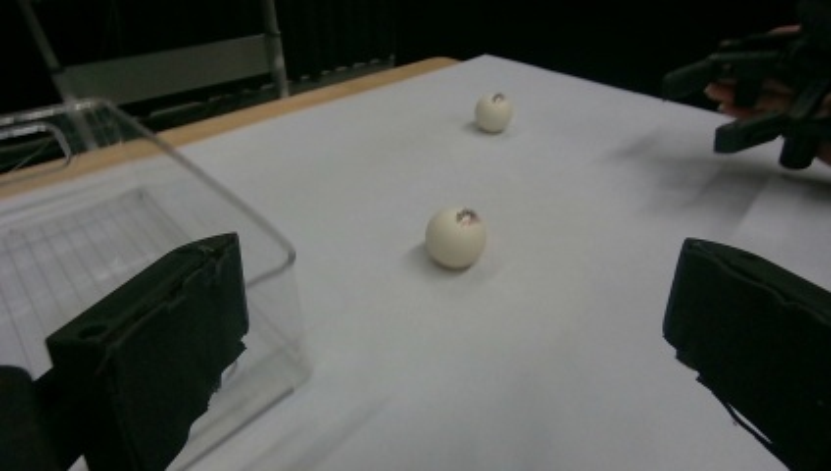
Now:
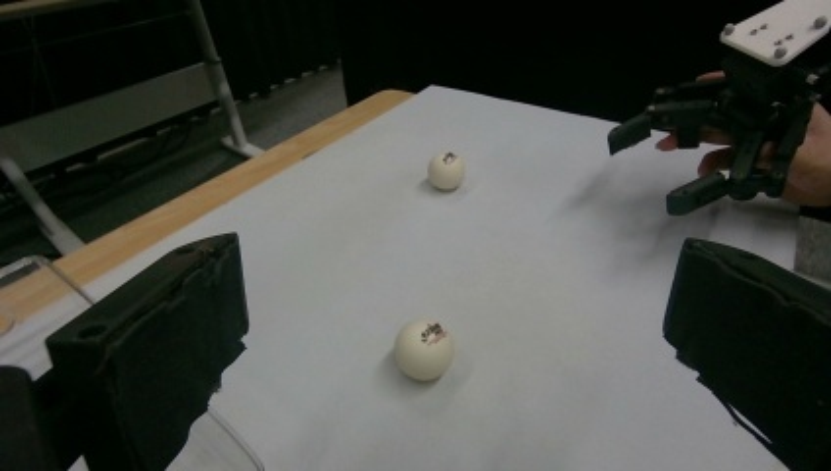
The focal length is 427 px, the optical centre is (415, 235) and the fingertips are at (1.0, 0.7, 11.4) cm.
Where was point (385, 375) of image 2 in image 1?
[413, 262]
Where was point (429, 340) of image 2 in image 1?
[463, 221]
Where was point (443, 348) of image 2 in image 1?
[476, 233]
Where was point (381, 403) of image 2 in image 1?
[408, 284]
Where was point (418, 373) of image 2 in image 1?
[448, 258]
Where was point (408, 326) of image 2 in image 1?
[443, 210]
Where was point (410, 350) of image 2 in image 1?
[443, 229]
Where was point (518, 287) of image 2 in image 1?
[553, 213]
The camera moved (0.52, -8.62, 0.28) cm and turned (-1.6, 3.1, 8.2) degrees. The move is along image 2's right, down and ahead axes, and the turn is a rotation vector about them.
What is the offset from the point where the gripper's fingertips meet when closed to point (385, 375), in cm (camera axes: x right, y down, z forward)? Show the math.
Same point in image 1: (413, 262)
Lens distortion: small
With the camera's turn undone = (413, 262) rotated by (1.6, -3.1, -8.2) degrees = (393, 252)
Disparity in y = 252 - 375 = -123 px
Pixels from centre = 252 - 235 = 17 px
Depth = (focal length × move down - pixels from centre × move ahead) / disparity = (427 × (-8.62) - 17 × 0.28) / (-123) = (-3680.74 - 4.76) / (-123) = -3685.5 / (-123) = 30.0 cm
Right of the camera = (x - centre x) × depth / focal length = (385 - 415) × 30.0 / 427 = -2.1 cm
Down from the camera = (y - centre y) × depth / focal length = (375 - 235) × 30.0 / 427 = 9.8 cm
From the fingertips = (right, down, depth) - fingertips = (-2.1, 9.8, 30.0) - (1.0, 0.7, 11.4) = (-3.1, 9.1, 18.6) cm
Between the fingers? no
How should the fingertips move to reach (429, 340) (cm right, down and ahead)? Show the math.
Same point in image 1: (463, 221)
Lens distortion: small
With the camera's turn undone = (463, 221) rotated by (1.6, -3.1, -8.2) degrees = (437, 204)
Disparity in y = 204 - 340 = -136 px
Pixels from centre = 204 - 235 = -31 px
Depth = (focal length × move down - pixels from centre × move ahead) / disparity = (427 × (-8.62) - (-31) × 0.28) / (-136) = (-3680.74 - (-8.68)) / (-136) = -3672.06 / (-136) = 27.0 cm
Right of the camera = (x - centre x) × depth / focal length = (429 - 415) × 27.0 / 427 = 0.9 cm
Down from the camera = (y - centre y) × depth / focal length = (340 - 235) × 27.0 / 427 = 6.6 cm
From the fingertips = (right, down, depth) - fingertips = (0.9, 6.6, 27.0) - (1.0, 0.7, 11.4) = (-0.1, 5.9, 15.6) cm
Between the fingers? no
